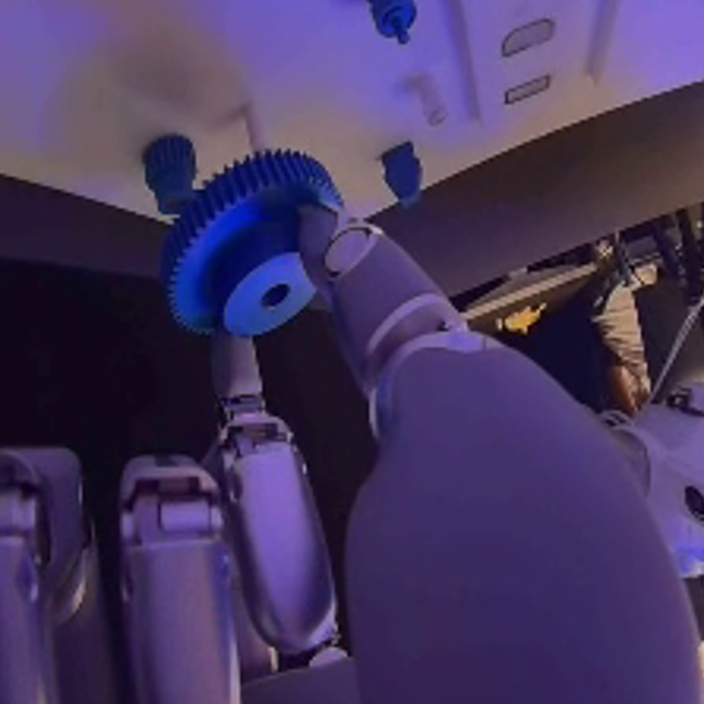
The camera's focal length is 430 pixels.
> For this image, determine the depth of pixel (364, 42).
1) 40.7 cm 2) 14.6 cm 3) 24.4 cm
2
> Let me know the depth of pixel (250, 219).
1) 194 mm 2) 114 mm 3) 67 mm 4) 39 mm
2
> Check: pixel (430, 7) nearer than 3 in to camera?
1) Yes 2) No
2
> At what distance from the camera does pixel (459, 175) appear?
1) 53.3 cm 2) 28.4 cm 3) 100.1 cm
2
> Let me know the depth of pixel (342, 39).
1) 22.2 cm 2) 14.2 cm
2
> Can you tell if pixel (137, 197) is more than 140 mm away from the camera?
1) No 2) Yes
2
